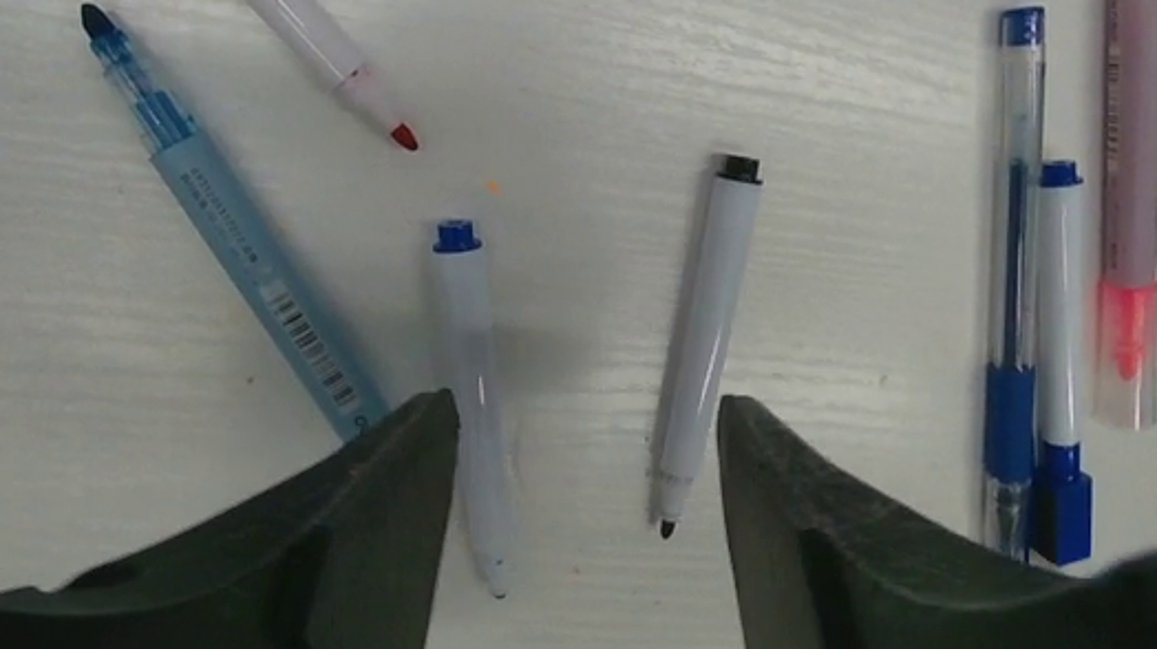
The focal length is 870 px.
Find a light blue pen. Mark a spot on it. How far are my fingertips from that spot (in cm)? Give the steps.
Where the fingertips would meet: pixel (586, 411), depth ≈ 14.9 cm
Light blue pen: pixel (188, 162), depth ≈ 15.0 cm
Ahead = object depth - fingertip depth = 15.0 - 14.9 = 0.1 cm
Right of the fingertips ≈ -7.0 cm
Down from the fingertips ≈ -4.3 cm
Distance = sqrt(ahead^2 + right^2 + down^2) = sqrt(0.1^2 + (-7.0)^2 + (-4.3)^2) = 8.2 cm
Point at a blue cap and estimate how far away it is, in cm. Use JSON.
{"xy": [1023, 27], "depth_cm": 18.6}
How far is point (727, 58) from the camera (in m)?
0.177
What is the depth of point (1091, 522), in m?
0.236
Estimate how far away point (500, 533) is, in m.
0.190
